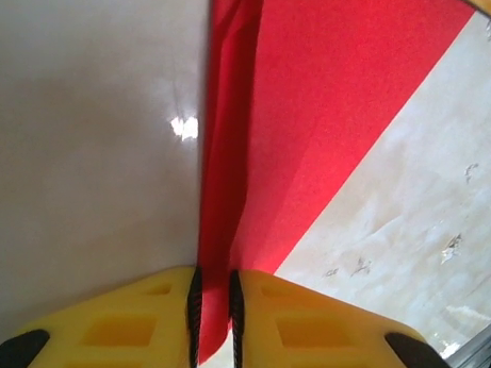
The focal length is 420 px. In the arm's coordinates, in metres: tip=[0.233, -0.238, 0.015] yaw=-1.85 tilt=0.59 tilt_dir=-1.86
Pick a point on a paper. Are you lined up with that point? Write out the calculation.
Paper: pixel (326, 90)
Going straight down, the gripper lands at: (211, 283)
Error right in the picture ≈ 0.029 m
Error up in the picture ≈ 0.041 m
Picture right, in the arm's axes = (cos(yaw), sin(yaw)) = (cos(-1.85), sin(-1.85)) = (-0.276, -0.961)
Picture up, in the arm's axes = (-sin(yaw), cos(yaw)) = (0.961, -0.276)
Move = error right × picture right + error up × picture up = 0.029 × (-0.276, -0.961) + 0.041 × (0.961, -0.276) = (0.031, -0.039) m
Goal = tip + move = (0.233, -0.238) + (0.031, -0.039) = (0.264, -0.277) m
Length of the move = √(0.031² + (-0.039)²) = 0.050 m
Lined up (within 0.02 m)? 0.050 ≥ 0.02, so no
